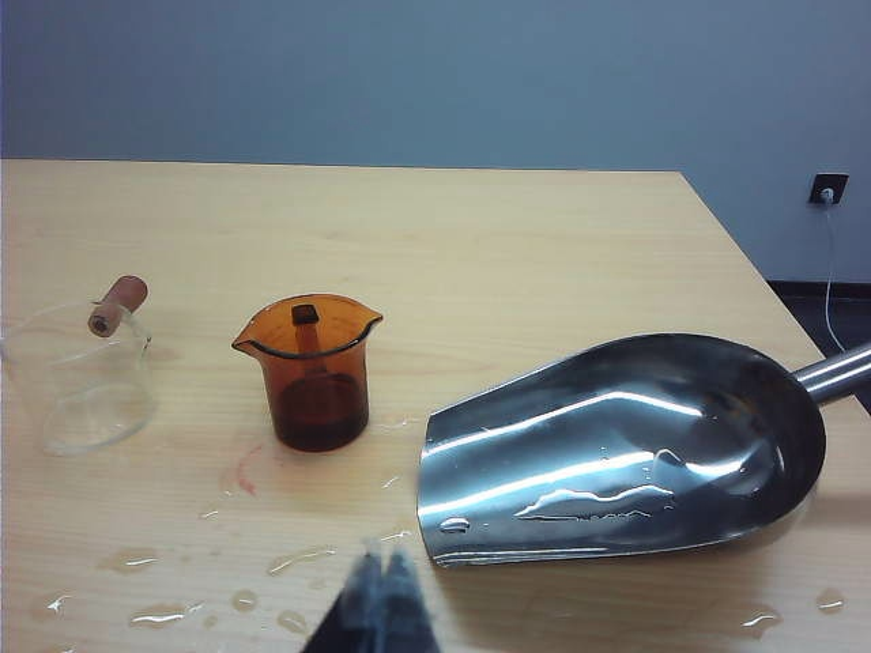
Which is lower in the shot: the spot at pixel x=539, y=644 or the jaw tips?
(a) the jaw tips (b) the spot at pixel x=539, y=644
b
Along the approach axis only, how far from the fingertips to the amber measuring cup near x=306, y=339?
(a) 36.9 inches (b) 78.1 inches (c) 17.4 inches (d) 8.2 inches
d
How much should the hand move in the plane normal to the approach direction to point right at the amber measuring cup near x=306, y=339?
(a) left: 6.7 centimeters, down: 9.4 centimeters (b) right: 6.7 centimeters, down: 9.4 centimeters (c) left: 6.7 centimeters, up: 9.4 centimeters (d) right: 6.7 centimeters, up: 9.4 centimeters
a
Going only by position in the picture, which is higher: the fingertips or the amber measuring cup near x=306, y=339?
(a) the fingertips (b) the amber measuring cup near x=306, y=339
b
